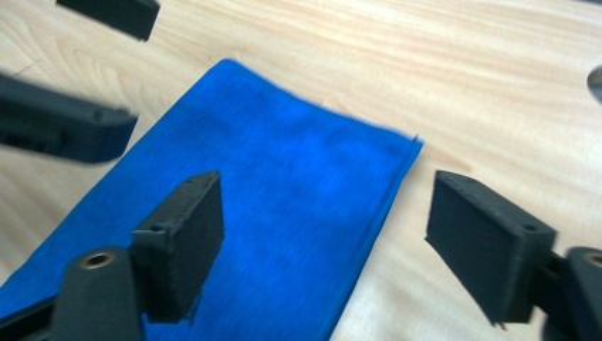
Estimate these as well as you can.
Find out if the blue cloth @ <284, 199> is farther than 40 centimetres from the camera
Nope.
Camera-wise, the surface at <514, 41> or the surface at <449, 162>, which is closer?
The surface at <449, 162>.
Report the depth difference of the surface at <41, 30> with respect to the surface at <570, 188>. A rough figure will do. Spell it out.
Thirteen centimetres.
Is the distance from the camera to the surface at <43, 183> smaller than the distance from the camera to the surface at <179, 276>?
Nope.
